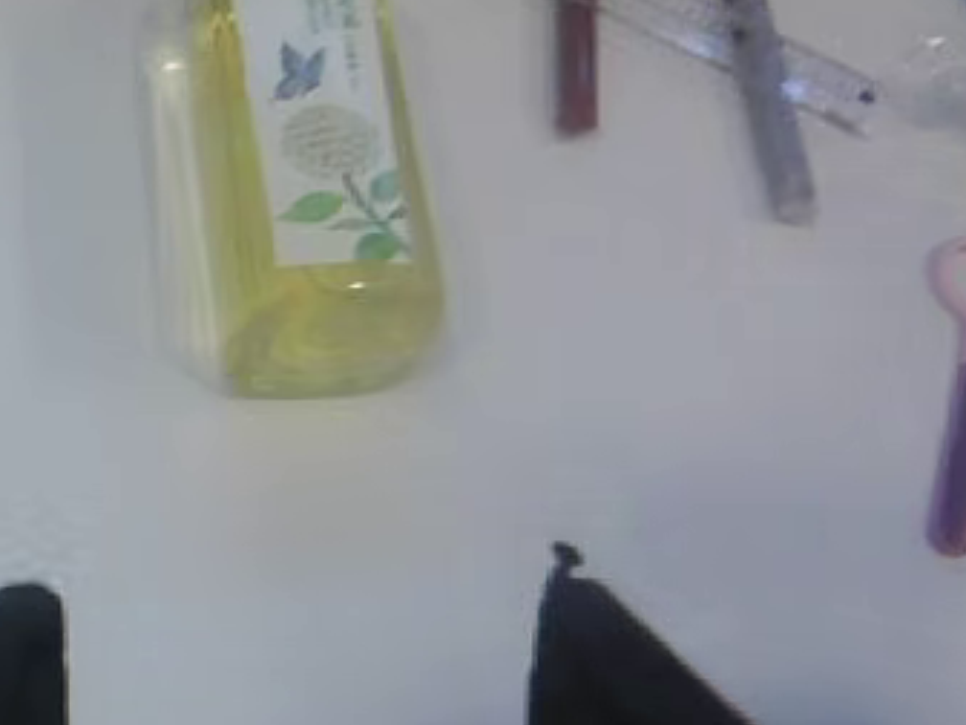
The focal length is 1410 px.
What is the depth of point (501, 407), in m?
0.431
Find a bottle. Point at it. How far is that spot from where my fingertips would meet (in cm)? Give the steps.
Where the fingertips would meet: at (301, 681), depth ~ 12.0 cm
Bottle: at (326, 297), depth ~ 37.2 cm
Forward = object depth - fingertip depth = 37.2 - 12.0 = 25.2 cm
Right of the fingertips ~ 1.1 cm
Down from the fingertips ~ -3.5 cm
Total distance = sqrt(forward**2 + right**2 + down**2) = sqrt(25.2**2 + 1.1**2 + (-3.5)**2) = 25.5 cm
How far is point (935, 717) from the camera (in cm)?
40.8
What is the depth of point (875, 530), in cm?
43.4
